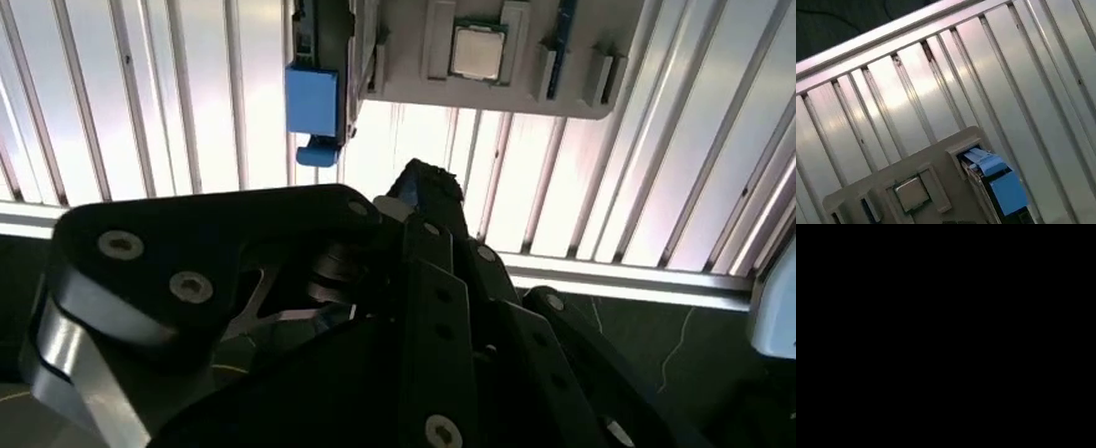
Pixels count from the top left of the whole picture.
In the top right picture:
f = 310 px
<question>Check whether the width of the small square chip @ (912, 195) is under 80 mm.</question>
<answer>yes</answer>
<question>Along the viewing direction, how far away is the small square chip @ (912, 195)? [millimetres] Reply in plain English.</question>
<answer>The small square chip @ (912, 195) sits about 356 mm away.</answer>
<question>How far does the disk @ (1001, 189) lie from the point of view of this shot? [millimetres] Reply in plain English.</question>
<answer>Estimated at 217 mm.</answer>
